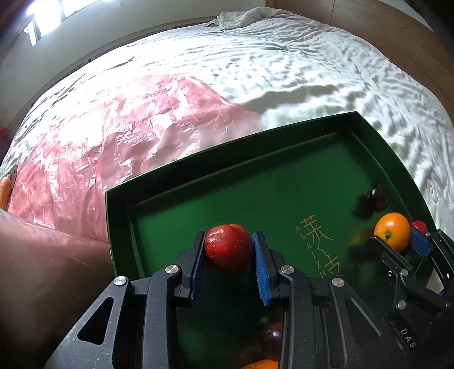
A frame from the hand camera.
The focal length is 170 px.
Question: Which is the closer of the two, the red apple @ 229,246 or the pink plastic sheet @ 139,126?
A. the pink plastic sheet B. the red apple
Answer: B.

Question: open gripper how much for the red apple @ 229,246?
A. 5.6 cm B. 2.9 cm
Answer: B.

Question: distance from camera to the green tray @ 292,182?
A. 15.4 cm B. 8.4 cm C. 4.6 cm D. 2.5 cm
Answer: A.

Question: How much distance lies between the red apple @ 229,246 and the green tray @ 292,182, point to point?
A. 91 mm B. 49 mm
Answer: A.

